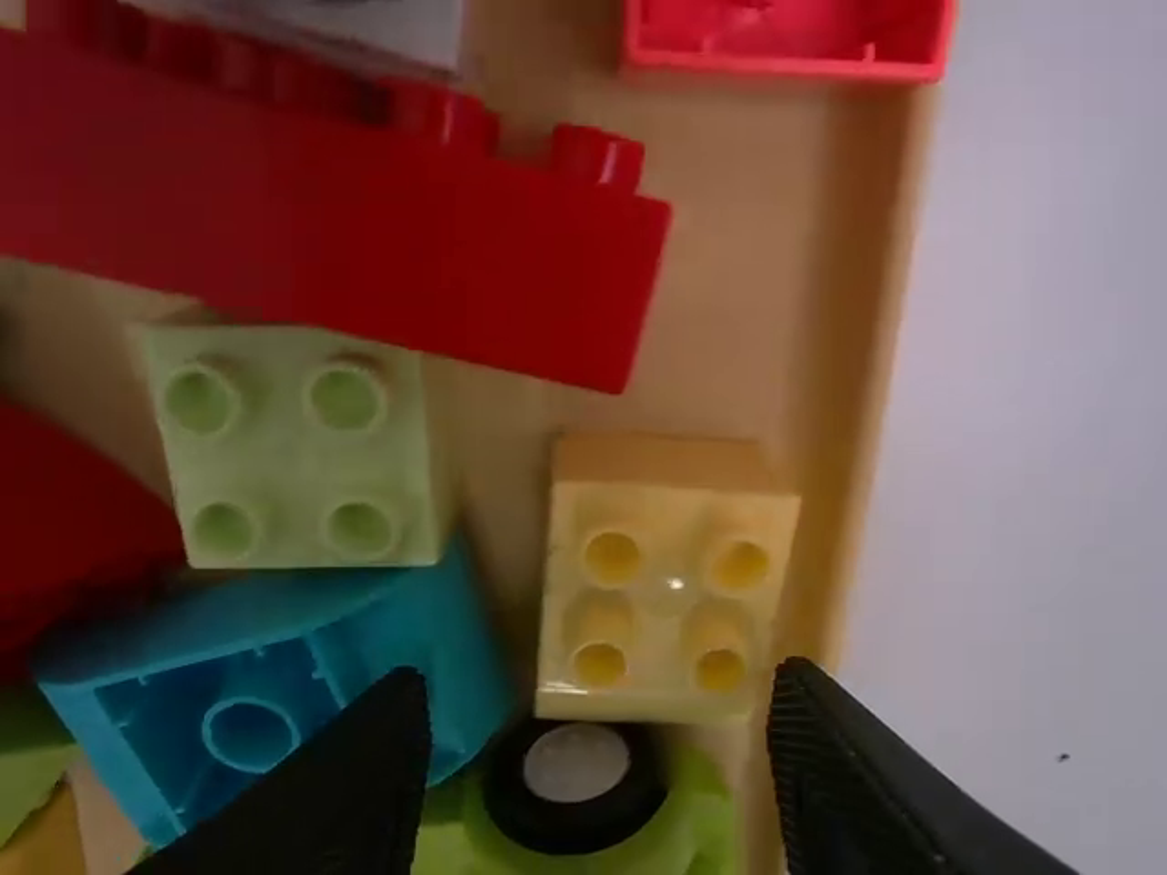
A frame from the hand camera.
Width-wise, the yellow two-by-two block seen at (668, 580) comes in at 3 cm.
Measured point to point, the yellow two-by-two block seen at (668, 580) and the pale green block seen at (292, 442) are 5 cm apart.
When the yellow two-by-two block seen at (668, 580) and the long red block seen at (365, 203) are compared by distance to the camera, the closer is the long red block.
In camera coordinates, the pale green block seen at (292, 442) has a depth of 9 cm.
